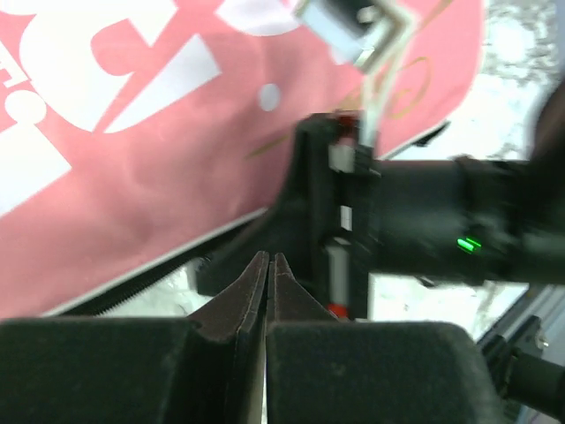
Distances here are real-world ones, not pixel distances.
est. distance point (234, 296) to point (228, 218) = 0.131 m.
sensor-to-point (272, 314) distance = 0.084 m.
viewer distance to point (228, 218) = 0.223 m.
